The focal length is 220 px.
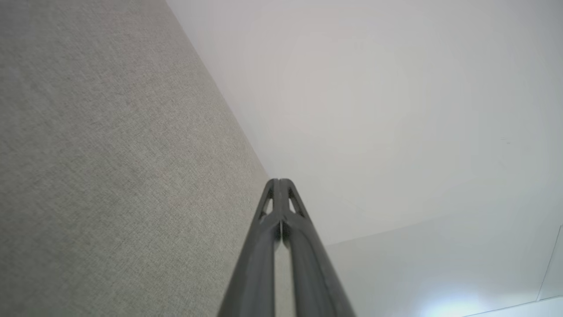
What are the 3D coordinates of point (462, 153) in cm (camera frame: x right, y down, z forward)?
(50.0, 0.8, 59.5)

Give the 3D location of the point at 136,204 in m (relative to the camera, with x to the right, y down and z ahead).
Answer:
(-0.119, 0.044, 0.178)

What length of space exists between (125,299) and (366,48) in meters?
0.59

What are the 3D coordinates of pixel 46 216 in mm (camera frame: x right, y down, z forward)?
(-141, 40, 125)

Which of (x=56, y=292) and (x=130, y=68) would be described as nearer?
(x=56, y=292)

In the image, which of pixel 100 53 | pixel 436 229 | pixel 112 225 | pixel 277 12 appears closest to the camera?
pixel 112 225

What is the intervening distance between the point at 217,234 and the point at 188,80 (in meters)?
0.22

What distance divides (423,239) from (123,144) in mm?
913

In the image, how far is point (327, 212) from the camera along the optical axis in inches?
31.40

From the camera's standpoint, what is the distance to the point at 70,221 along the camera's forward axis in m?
0.14

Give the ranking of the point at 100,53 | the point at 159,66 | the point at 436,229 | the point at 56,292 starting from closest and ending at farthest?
the point at 56,292
the point at 100,53
the point at 159,66
the point at 436,229

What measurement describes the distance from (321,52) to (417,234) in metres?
0.71

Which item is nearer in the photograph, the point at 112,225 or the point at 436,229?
the point at 112,225

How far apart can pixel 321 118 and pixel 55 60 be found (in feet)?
1.77

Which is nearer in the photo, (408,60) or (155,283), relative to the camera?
(155,283)

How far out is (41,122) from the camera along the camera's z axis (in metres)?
0.14

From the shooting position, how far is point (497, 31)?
42.7 cm

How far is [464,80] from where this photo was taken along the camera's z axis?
496 mm

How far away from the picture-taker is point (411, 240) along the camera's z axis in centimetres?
78.4

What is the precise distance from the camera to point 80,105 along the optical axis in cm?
16.4

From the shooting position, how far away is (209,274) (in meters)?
0.22

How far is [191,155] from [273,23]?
0.40 metres

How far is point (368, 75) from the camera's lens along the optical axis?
541mm
